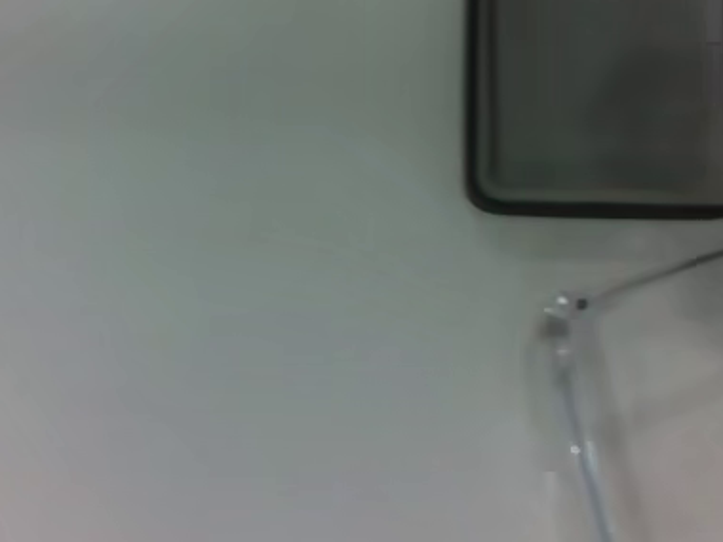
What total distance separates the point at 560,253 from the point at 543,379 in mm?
31

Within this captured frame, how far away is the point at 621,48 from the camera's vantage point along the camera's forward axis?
0.288 m

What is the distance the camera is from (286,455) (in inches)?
10.84

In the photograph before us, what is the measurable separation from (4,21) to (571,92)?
142 mm

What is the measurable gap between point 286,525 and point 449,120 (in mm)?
106

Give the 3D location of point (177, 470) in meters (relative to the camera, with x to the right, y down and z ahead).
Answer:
(-0.043, 0.047, 0.273)

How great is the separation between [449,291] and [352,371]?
3.1 cm

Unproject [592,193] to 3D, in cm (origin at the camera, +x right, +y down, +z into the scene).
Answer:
(5.7, -1.9, 28.4)

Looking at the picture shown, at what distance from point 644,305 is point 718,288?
0.019m

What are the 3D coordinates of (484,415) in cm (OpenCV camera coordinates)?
(2.9, 3.5, 27.9)

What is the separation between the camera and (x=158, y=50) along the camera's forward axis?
285mm

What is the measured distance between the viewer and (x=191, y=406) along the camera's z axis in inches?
10.84

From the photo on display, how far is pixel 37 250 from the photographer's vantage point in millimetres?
277

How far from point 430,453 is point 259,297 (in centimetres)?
5.5

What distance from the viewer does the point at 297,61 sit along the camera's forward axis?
28.6 centimetres

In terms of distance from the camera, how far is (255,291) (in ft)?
0.916

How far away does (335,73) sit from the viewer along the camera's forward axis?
0.287 metres

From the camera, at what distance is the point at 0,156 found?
0.279 m
